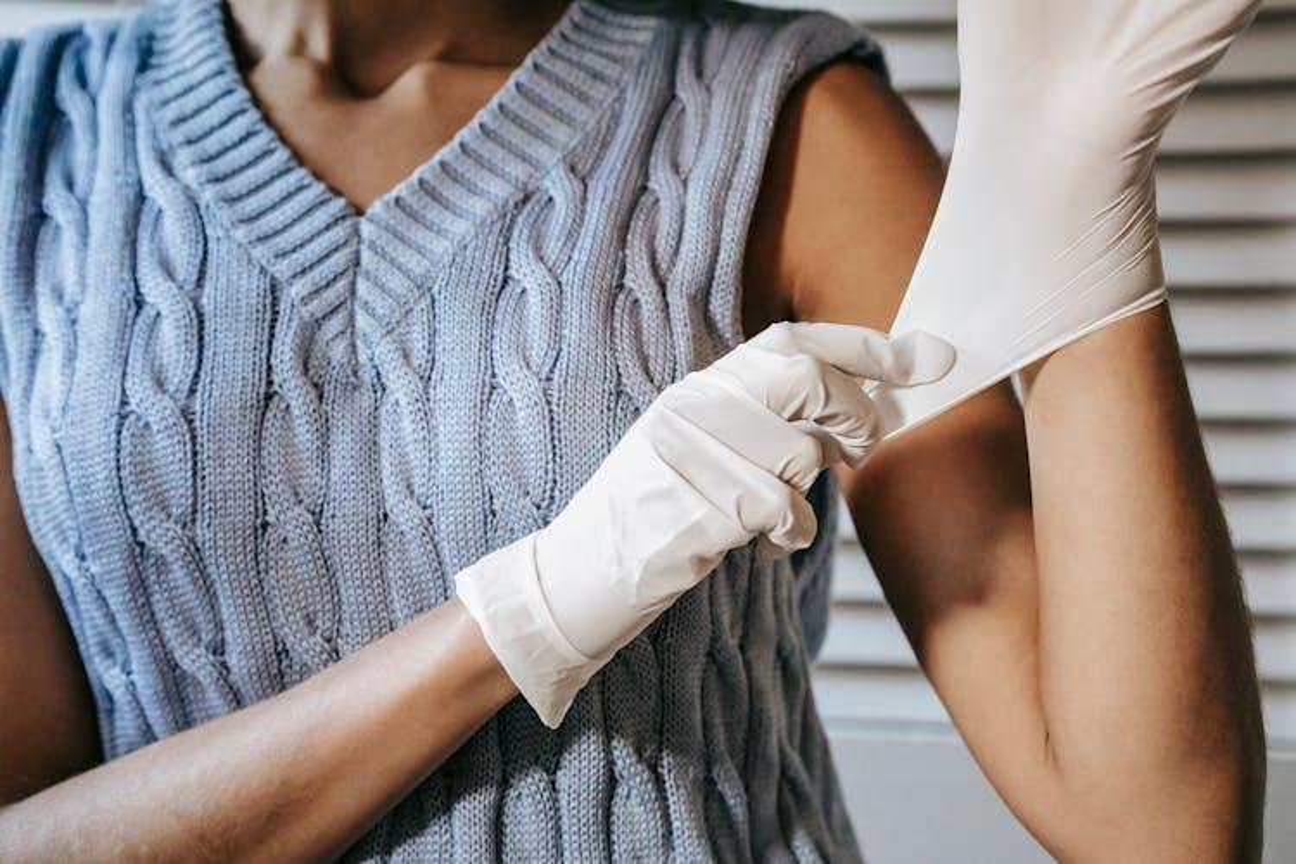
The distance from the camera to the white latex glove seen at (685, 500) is 73.8 centimetres.
